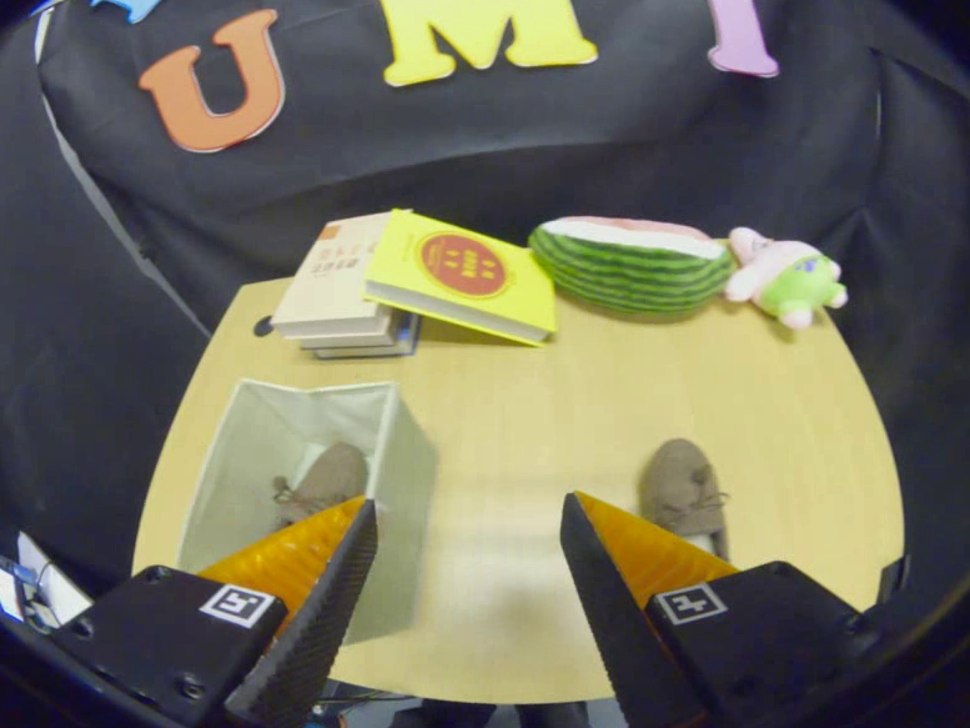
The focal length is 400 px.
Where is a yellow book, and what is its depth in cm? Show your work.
Position in the image: (465, 275)
Edge pixels: (376, 250), (554, 309)
Apparent span = sqrt((554 - 376)**2 + (309 - 250)**2) = 188 px
Actual span ~ 26.4 cm
Depth = focal length * actual span / apparent span = 400 * 26.4 / 188 = 56.2 cm
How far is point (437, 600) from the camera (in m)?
0.336
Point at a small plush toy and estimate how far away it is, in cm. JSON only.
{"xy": [785, 279], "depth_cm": 44.8}
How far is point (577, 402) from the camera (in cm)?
49.2
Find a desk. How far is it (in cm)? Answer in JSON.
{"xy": [529, 410], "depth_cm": 49.8}
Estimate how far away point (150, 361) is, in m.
0.815
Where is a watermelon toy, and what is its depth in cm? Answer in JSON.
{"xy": [632, 264], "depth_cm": 47.8}
